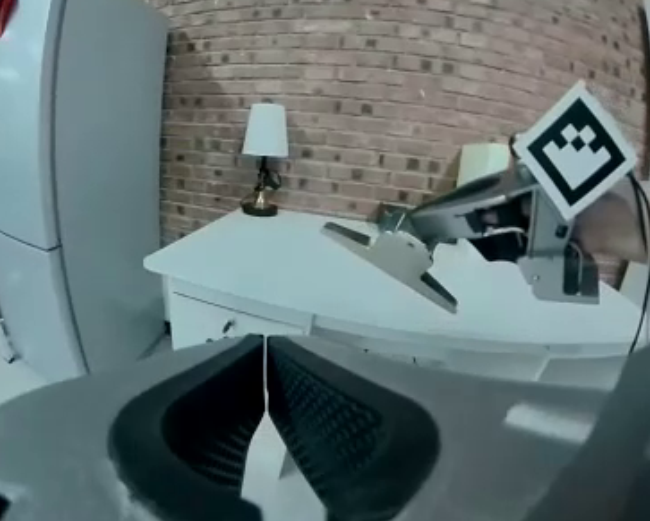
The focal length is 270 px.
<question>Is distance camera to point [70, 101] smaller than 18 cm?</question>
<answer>no</answer>
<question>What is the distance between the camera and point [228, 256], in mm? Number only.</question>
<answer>586</answer>
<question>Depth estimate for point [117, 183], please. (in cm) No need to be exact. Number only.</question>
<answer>71</answer>
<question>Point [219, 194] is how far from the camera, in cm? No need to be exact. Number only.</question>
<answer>102</answer>
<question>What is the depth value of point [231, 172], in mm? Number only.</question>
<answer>980</answer>
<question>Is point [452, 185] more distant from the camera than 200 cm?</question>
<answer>no</answer>
